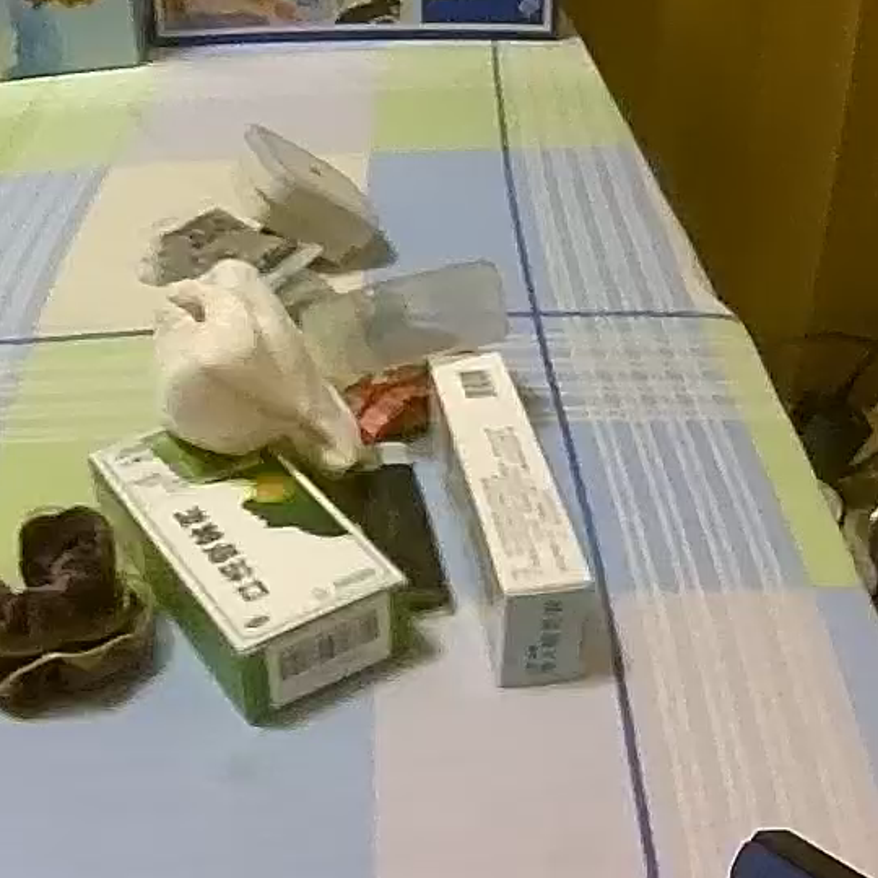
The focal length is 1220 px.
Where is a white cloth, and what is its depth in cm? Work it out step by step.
Pixel: (239, 381)
Edges: (172, 431), (307, 346)
Size in the image = sqrt((307 - 172)**2 + (431 - 346)**2) = 160 px
Real size ~ 5.2 cm
Distance from the camera = focal length * real size / size in the image = 1220 * 5.2 / 160 = 39.6 cm
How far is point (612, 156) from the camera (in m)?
0.640
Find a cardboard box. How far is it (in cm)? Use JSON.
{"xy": [285, 600], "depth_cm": 35.2}
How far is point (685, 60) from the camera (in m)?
0.884
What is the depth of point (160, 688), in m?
0.369
